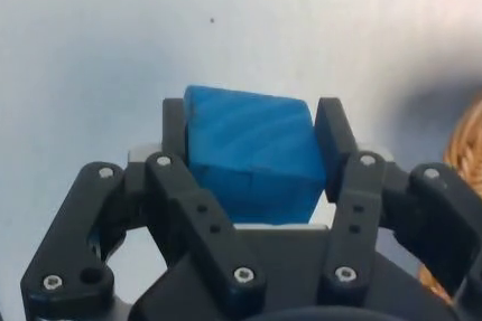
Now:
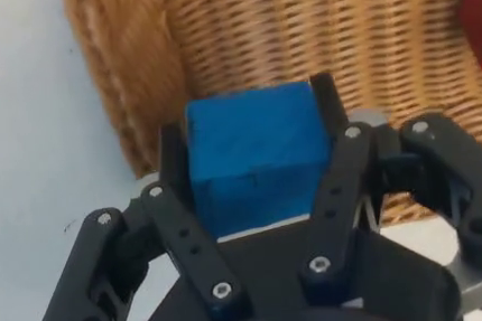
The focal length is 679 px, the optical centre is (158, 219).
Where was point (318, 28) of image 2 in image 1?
out of view
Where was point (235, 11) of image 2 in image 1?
out of view
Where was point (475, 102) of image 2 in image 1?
out of view
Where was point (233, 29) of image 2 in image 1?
out of view
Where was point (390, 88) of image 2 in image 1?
out of view
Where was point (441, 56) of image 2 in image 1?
out of view
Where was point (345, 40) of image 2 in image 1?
out of view
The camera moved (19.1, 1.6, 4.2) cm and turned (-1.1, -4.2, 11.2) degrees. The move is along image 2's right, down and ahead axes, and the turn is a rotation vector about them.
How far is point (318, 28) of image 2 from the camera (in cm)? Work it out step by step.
Match in image 1: out of view, so can't triangulate
Depth ≈ 33.4 cm
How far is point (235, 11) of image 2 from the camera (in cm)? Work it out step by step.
Match in image 1: out of view, so can't triangulate
Depth ≈ 32.9 cm
